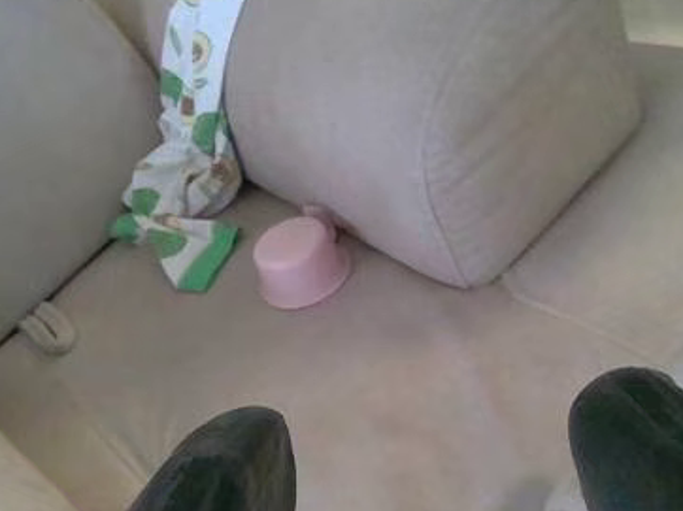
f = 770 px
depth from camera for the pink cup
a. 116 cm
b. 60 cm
b.
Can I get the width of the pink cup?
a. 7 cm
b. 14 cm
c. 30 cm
a.
